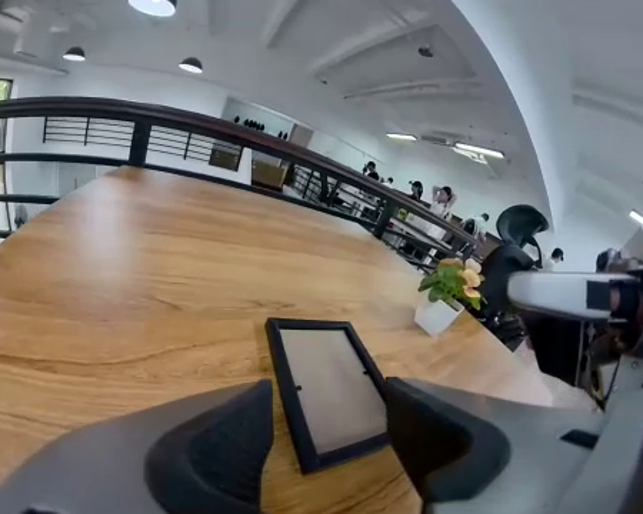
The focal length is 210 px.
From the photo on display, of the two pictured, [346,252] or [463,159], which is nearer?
[346,252]

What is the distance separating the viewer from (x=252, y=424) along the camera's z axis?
6.6 cm

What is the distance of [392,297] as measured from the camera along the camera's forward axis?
1.413 feet

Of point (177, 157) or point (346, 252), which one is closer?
point (346, 252)

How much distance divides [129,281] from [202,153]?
5.875 metres

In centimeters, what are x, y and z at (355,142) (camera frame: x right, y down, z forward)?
(93.1, -327.6, 575.0)

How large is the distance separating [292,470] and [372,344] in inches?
7.35

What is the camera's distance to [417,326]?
362 millimetres

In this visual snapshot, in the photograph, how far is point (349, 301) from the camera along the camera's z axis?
1.140 ft

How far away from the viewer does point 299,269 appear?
0.382m

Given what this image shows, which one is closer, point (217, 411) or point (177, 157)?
point (217, 411)

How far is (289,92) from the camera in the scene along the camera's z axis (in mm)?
4766

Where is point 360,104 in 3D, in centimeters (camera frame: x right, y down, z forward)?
(106.1, -425.6, 534.7)

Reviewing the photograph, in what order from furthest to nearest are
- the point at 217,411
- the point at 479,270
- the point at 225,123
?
1. the point at 225,123
2. the point at 479,270
3. the point at 217,411

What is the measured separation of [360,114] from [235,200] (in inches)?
250.07

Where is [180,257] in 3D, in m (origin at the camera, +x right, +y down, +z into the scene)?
(-0.197, -0.002, 0.273)

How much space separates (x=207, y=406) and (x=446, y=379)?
12.62 inches

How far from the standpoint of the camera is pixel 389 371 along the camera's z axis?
0.233m

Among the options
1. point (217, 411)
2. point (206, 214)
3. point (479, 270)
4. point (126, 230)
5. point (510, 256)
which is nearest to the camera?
point (217, 411)

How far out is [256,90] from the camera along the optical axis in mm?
4550

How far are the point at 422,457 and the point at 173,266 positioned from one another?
310mm

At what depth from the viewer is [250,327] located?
0.713 ft

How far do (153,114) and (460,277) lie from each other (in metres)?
1.025
